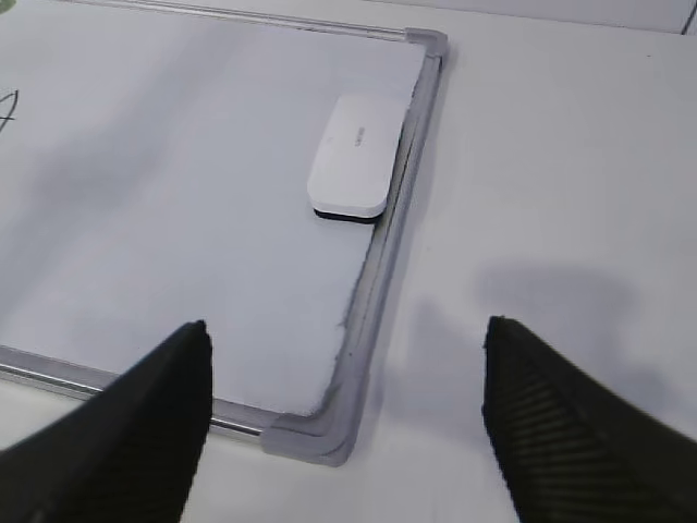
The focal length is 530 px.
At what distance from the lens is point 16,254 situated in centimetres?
39.4

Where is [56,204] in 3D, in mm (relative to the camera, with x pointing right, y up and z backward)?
(-233, 29, -425)

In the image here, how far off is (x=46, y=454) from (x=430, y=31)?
57.2 cm

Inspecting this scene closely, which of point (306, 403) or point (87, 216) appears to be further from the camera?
point (87, 216)

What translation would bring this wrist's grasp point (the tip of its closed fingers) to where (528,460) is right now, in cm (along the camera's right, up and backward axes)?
(3.3, -1.4, 2.5)

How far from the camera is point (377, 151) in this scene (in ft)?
1.360

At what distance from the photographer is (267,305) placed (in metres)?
0.362

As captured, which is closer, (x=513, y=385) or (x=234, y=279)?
(x=513, y=385)

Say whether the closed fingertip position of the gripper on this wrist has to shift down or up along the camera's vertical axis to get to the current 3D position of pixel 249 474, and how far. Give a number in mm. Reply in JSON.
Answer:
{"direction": "down", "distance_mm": 106}

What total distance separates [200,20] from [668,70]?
49.4 cm

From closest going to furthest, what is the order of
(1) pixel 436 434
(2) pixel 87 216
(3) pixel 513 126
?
(1) pixel 436 434 < (2) pixel 87 216 < (3) pixel 513 126

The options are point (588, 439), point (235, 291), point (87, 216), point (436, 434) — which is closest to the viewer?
point (588, 439)

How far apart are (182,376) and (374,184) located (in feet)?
1.000

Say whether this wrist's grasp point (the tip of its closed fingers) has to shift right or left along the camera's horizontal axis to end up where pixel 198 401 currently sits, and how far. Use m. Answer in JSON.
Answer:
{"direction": "left", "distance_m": 0.030}

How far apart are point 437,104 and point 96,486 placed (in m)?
0.485

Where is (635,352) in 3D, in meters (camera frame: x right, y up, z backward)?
(0.182, -0.071, -0.345)

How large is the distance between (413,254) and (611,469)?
0.332 metres

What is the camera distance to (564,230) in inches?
16.12

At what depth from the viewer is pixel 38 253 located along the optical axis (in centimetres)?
39.5

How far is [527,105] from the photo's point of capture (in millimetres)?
507

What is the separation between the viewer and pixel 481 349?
1.146 feet

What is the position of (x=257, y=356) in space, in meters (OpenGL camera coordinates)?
(-0.059, -0.073, -0.337)

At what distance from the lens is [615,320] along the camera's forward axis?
36.0 cm

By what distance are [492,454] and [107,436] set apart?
276 millimetres

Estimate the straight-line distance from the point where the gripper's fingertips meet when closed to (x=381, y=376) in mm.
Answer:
227

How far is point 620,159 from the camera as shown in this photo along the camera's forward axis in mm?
457

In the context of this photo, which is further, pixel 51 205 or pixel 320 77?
pixel 320 77
